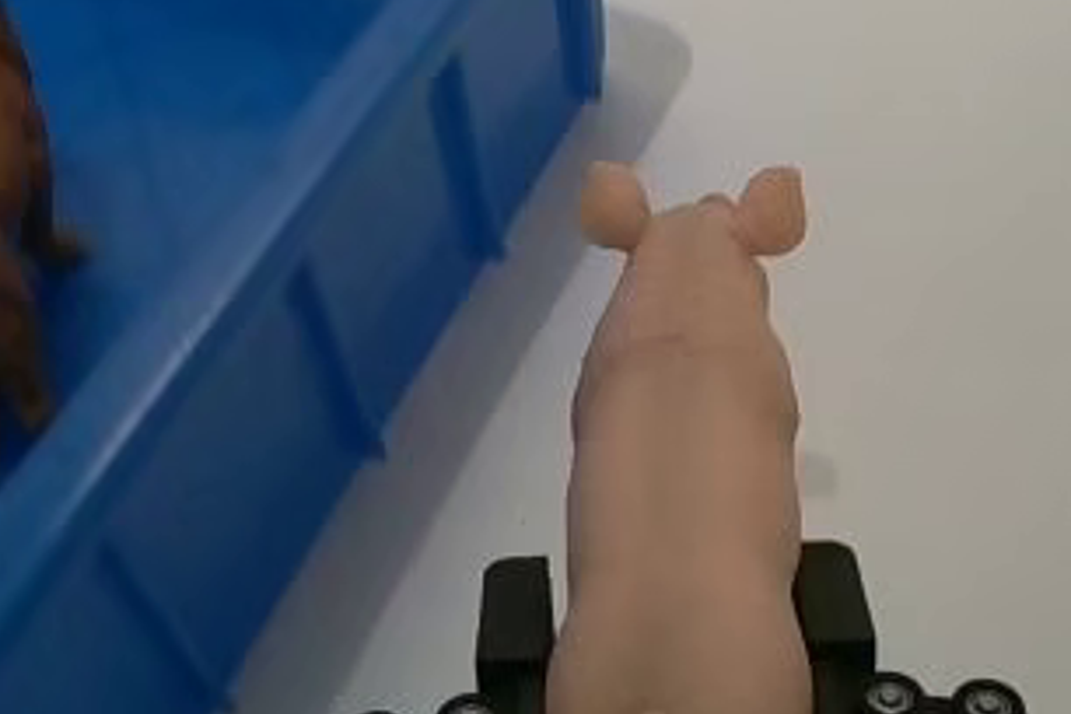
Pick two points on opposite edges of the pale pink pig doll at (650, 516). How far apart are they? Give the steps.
Real span ≈ 2.7 cm
Opposite edges: (564, 513), (799, 522)
Apparent span = √((799 - 564)² + (522 - 513)²) = 235 px
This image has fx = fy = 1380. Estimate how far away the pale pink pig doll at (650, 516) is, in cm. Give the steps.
Distance from the camera = focal length · real span / apparent span = 1380 · 2.7 / 235 = 15.9 cm
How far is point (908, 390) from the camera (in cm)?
24.2
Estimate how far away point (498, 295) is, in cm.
25.8
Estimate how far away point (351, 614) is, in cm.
21.7
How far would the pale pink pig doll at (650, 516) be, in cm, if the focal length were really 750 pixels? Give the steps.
Distance from the camera = focal length · real span / apparent span = 750 · 2.7 / 235 = 8.6 cm
